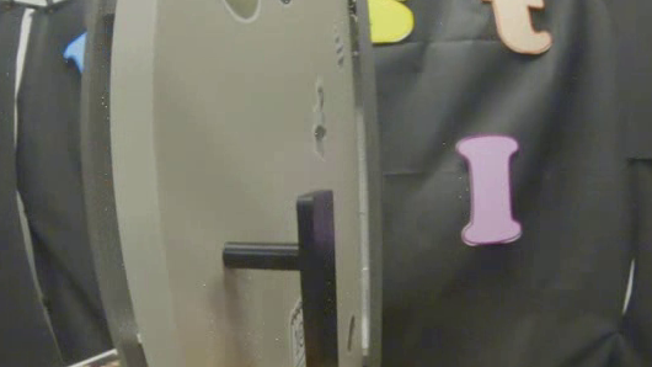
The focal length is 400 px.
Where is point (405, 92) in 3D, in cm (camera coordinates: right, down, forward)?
(19.6, -26.3, 97.3)

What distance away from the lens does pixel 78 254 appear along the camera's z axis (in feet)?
3.32

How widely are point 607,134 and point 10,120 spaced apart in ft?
5.83

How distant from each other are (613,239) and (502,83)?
1.901 ft

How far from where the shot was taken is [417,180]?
976 mm

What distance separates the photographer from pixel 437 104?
965 millimetres

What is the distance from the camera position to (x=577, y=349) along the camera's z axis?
0.95 metres

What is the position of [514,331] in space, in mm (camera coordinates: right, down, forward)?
(541, 461, 977)

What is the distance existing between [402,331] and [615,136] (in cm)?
86.9

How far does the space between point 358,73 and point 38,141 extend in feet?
3.66

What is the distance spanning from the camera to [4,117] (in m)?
0.97

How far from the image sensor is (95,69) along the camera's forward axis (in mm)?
493

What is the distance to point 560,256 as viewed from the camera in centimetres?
94.8

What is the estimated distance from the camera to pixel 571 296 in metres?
0.95

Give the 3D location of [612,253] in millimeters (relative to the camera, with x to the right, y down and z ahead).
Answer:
(811, 191, 916)

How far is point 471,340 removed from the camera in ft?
3.23

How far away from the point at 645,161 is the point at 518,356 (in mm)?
735

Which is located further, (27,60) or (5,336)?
(27,60)

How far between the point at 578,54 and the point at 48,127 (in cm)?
158.7

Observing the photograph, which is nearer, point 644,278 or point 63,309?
point 644,278
